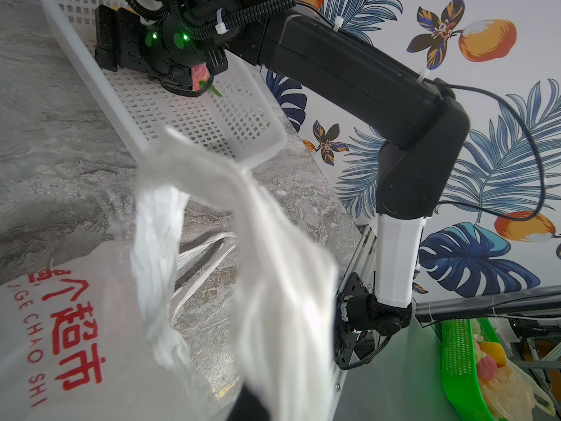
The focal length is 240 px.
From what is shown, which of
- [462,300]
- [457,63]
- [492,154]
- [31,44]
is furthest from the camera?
[462,300]

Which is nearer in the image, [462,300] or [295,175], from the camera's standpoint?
[295,175]

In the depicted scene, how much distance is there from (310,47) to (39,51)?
368 millimetres

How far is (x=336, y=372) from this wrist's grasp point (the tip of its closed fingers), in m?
0.44

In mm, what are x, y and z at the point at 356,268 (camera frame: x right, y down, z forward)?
(199, 140, 629)

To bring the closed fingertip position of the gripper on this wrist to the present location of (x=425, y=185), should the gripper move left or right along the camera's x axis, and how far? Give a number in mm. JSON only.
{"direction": "right", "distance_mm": 169}

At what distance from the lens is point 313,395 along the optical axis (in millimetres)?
68

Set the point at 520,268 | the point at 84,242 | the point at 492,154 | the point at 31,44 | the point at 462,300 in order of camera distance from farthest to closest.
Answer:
the point at 462,300 > the point at 520,268 > the point at 492,154 > the point at 31,44 > the point at 84,242

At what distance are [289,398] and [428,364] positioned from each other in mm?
831

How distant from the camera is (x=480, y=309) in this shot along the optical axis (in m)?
0.64

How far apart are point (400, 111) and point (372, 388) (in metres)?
0.51

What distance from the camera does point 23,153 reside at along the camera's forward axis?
26.3 cm

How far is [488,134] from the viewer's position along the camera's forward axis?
514 millimetres

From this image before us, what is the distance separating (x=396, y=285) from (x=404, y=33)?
51.5 cm

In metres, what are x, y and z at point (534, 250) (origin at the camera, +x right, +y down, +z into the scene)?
(0.591, 0.085, 0.556)

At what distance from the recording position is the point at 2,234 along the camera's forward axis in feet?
0.77

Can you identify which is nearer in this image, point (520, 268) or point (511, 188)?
point (511, 188)

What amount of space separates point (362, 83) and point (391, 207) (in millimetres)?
144

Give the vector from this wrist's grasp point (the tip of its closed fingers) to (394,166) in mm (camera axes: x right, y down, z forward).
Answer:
(135, -95, 179)

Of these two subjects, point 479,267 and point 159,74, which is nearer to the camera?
point 159,74

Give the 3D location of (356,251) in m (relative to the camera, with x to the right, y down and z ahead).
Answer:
(0.208, 0.103, 0.657)

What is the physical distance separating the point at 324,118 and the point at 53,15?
59.6 centimetres

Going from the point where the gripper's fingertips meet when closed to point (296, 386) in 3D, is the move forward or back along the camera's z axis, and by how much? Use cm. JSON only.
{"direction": "back", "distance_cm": 3.3}

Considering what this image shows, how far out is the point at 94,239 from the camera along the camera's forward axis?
0.924 feet

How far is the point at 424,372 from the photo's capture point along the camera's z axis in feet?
2.16

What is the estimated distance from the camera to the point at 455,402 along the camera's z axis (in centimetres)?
65.2

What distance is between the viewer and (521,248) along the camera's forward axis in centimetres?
56.8
